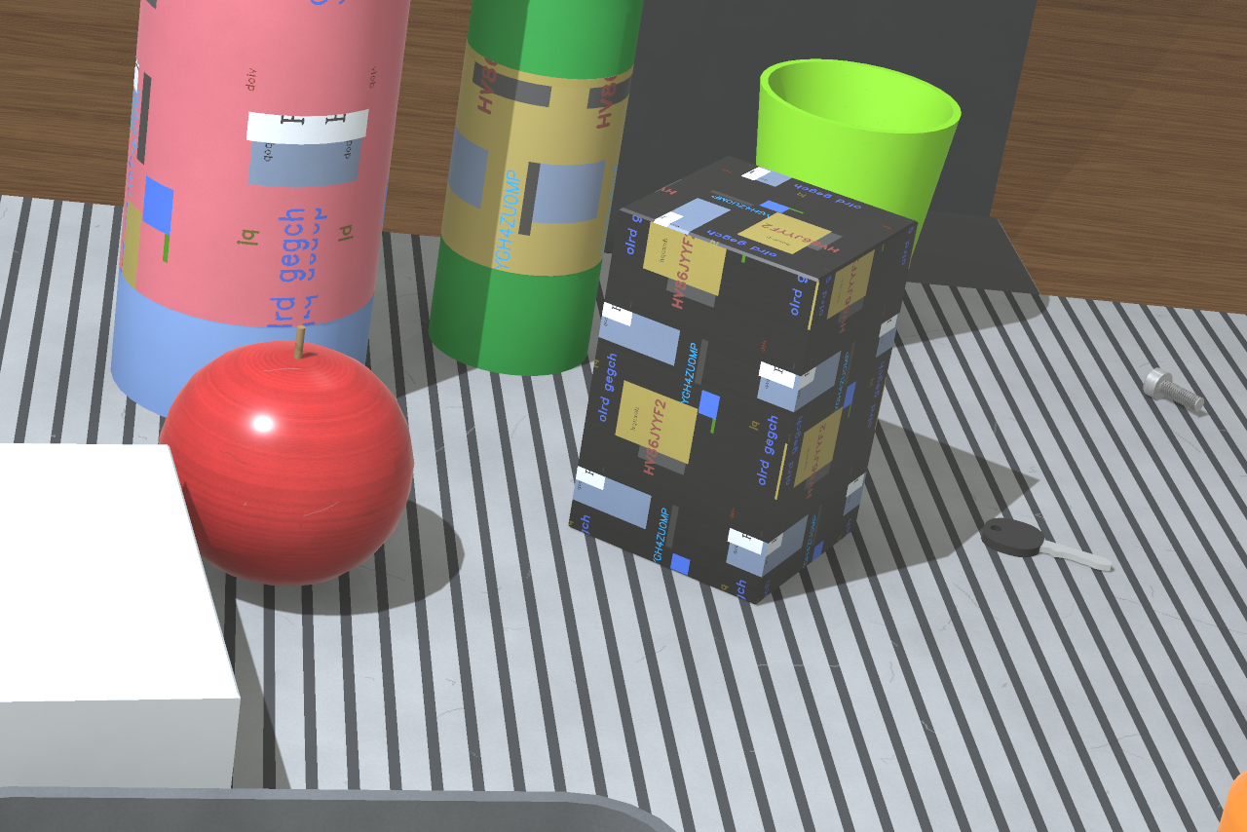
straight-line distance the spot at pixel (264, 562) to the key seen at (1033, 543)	0.277 metres
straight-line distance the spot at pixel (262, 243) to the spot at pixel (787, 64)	0.256 metres
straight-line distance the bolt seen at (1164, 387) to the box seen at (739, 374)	0.275 metres
